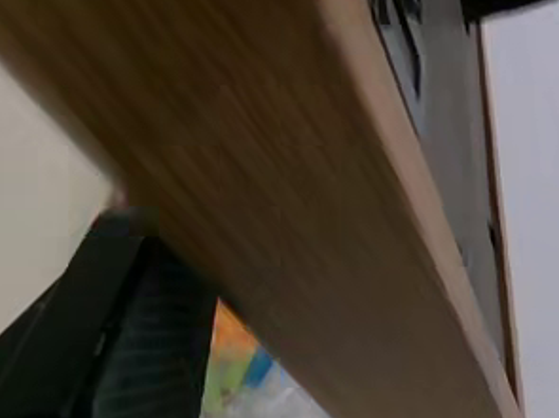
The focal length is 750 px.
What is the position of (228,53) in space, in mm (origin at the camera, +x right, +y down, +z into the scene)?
(-4, -11, 55)

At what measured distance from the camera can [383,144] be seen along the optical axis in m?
0.061

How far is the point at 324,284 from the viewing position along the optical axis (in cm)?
7.7

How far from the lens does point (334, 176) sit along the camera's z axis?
6.2 cm

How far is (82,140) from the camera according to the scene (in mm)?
63

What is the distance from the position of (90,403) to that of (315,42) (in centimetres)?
3.4

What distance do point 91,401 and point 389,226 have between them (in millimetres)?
28

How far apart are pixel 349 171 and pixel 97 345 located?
0.025 m

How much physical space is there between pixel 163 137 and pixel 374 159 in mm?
17

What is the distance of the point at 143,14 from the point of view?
54mm

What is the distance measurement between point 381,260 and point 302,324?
0.047ft

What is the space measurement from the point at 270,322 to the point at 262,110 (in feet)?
0.104

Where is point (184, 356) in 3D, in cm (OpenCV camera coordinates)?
(-0.9, 1.5, 7.9)

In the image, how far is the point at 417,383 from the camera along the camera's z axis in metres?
0.096

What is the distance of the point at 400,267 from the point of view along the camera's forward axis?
7.4 cm

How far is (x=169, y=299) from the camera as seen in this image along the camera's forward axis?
7.6cm

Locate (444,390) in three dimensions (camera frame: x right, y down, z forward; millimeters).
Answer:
(21, 23, 98)

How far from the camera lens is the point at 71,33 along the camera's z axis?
0.056 m
